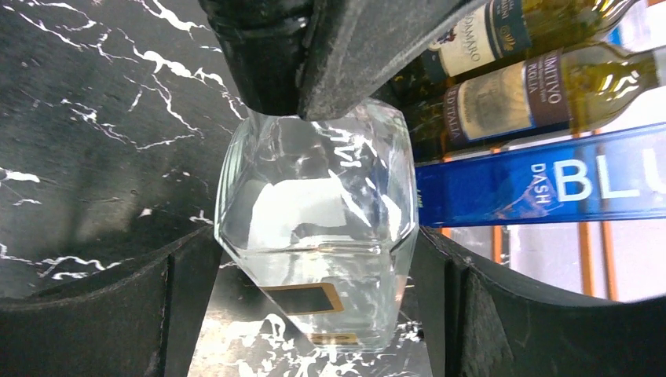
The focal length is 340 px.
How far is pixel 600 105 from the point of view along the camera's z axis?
0.257 meters

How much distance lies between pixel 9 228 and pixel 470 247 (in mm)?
492

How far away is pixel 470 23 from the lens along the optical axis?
0.324m

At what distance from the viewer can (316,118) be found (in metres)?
0.074

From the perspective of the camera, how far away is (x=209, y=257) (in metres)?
0.135

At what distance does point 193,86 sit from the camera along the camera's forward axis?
23.2cm

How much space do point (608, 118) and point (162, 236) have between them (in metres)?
0.333

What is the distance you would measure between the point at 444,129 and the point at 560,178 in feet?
0.391

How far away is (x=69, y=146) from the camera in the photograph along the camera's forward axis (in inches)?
7.08

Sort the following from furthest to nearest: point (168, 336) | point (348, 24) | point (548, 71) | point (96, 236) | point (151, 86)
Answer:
point (548, 71), point (151, 86), point (96, 236), point (168, 336), point (348, 24)

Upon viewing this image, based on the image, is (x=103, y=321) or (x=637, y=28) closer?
(x=103, y=321)

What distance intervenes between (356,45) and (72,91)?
19.0cm

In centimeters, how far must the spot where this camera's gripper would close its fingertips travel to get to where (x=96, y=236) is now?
12.6

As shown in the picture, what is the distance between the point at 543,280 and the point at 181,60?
0.633m

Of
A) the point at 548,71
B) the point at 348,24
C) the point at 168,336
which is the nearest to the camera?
the point at 348,24

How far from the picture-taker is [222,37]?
0.070m

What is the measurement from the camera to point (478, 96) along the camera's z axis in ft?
1.008

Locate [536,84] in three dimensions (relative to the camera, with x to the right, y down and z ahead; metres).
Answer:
(0.165, -0.088, 0.275)

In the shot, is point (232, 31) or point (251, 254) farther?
point (251, 254)

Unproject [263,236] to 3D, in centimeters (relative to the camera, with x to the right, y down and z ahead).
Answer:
(-2.1, 1.3, 10.3)

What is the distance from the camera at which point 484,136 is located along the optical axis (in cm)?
31.4

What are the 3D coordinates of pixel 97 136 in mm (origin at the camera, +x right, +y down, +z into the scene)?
(-132, -31, 189)

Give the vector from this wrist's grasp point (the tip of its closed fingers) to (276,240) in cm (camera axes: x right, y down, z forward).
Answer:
(-1.0, -0.3, -4.6)

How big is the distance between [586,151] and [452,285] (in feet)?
0.654

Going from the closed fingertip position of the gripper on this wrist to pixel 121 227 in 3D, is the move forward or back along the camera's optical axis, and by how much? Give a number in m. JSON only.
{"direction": "forward", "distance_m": 0.043}

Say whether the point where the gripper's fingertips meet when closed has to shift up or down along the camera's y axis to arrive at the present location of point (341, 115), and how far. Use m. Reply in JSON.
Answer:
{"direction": "up", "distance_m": 0.035}

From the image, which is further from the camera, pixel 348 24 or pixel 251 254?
pixel 251 254
